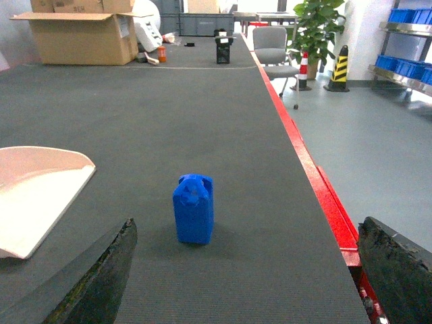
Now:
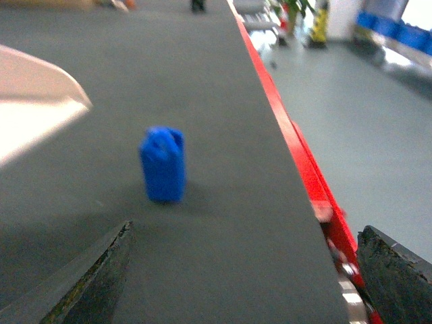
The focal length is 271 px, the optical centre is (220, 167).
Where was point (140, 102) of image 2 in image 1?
[171, 148]
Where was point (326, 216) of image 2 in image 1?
[356, 261]
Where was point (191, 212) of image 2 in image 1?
[220, 256]
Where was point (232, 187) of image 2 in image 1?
[259, 231]
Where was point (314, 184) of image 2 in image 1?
[342, 229]
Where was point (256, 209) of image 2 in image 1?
[284, 254]
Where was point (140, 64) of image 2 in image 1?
[171, 113]
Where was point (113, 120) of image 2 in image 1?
[147, 165]
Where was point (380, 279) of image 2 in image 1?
on the gripper
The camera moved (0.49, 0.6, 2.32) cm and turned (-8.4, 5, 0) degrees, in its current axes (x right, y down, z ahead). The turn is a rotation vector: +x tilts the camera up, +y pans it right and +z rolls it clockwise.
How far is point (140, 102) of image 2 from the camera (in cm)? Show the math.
In image 1: (171, 148)
Lens distortion: small
Corrected for the turn = (171, 148) rotated by (8.4, -5, 0) degrees = (145, 107)
Disparity in x = 145 − 140 = 5 px, too small to triangulate
Depth by eye ≈ 58.7 cm
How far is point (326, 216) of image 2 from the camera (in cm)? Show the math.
In image 1: (356, 261)
Lens distortion: small
Corrected for the turn = (356, 261) rotated by (8.4, -5, 0) degrees = (323, 216)
Disparity in x = 323 − 326 = -3 px, too small to triangulate
Depth by eye ≈ 36.7 cm
